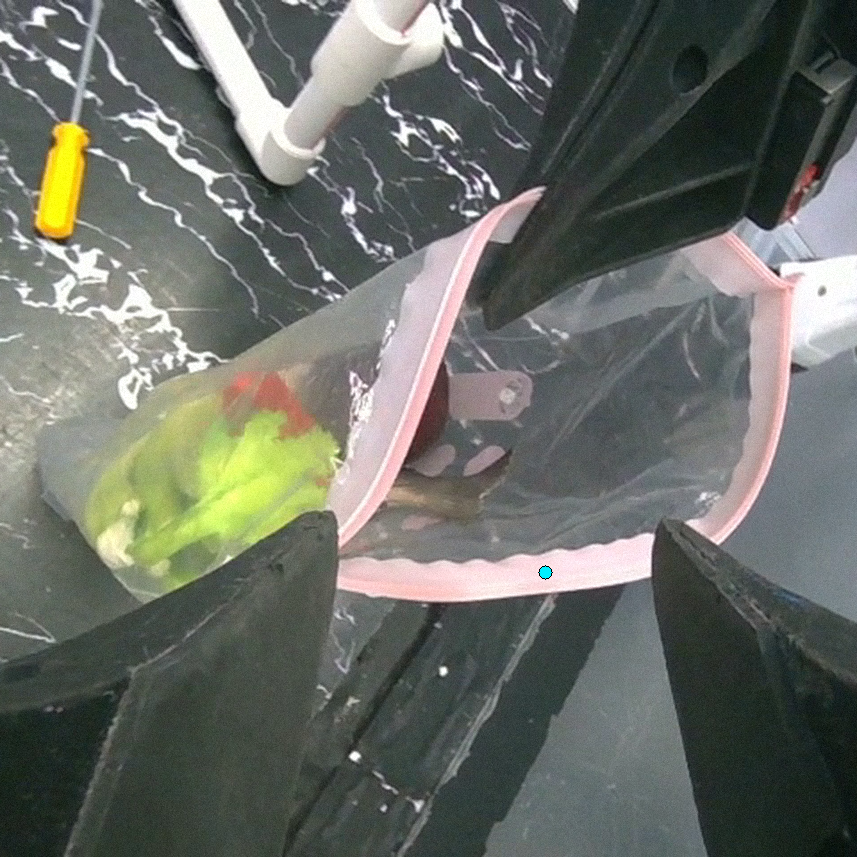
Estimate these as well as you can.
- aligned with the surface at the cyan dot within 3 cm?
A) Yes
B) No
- B
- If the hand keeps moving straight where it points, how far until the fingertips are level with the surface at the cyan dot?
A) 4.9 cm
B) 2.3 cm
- B
